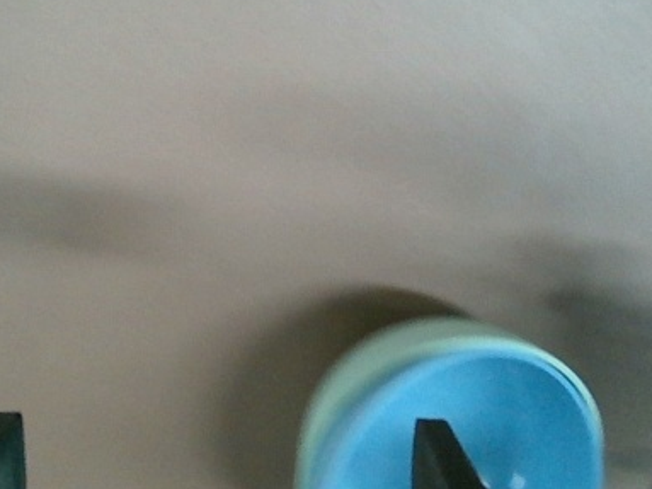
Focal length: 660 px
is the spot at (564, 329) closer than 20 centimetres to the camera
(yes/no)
no
